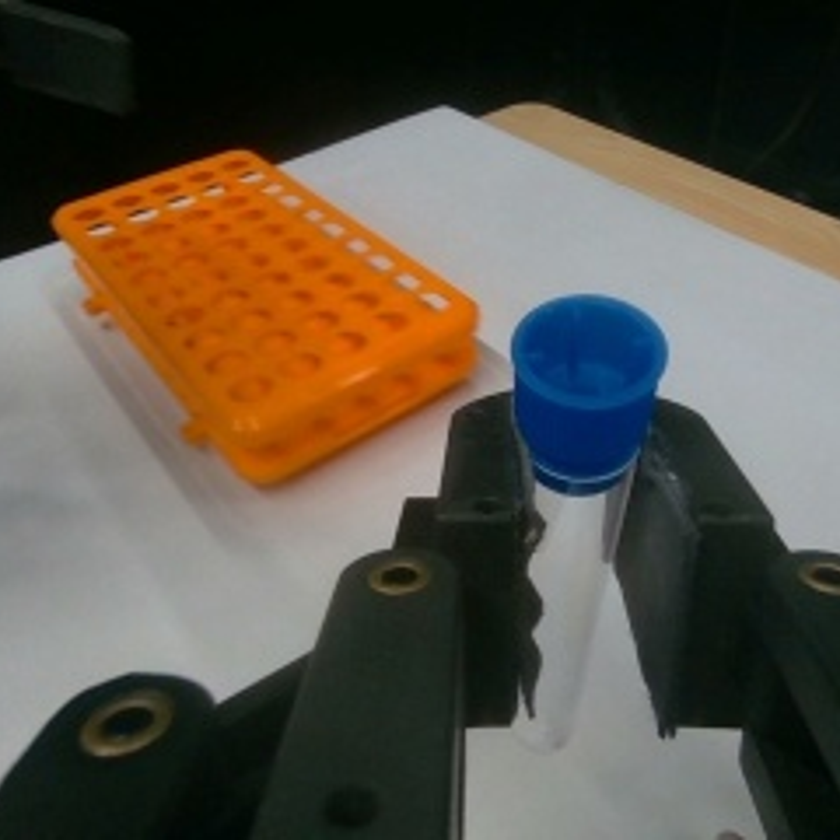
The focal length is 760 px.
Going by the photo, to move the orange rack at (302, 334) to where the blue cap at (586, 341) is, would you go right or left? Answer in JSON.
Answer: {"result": "right"}
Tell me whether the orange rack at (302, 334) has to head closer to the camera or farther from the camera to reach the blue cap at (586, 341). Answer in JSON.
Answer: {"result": "closer"}
